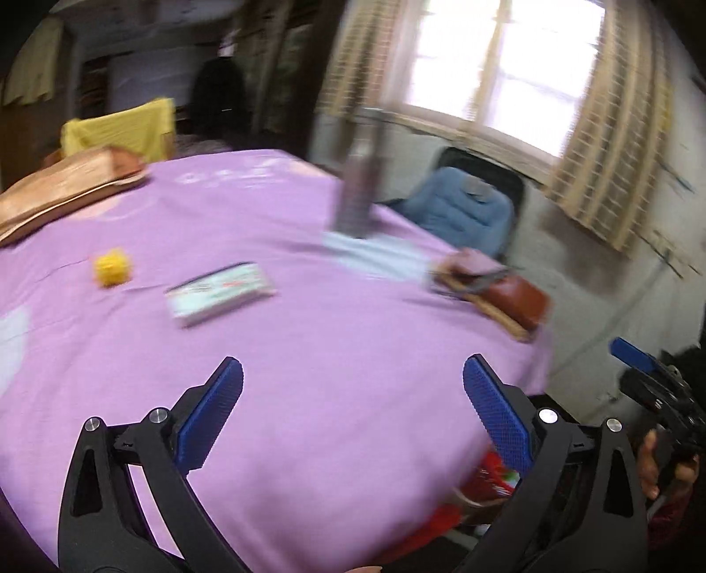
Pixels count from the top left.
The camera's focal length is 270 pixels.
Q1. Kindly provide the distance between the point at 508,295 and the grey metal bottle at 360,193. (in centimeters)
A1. about 25.8 centimeters

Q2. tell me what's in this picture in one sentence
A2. a gripper with blue pads reaches over a table with a purple cloth, with a bottle and a few small items on it and a curtained window behind.

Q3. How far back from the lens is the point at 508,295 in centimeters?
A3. about 30.9 centimeters

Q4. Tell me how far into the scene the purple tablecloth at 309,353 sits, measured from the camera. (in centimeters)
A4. about 24.5 centimeters

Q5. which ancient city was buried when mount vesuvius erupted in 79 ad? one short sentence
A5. pompeii was buried by the eruption, along with nearby herculaneum.

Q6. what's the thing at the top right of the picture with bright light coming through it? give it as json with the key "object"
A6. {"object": "window"}

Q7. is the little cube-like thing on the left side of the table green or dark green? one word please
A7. yellow

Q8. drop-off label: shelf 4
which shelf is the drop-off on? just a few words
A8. shelf 4

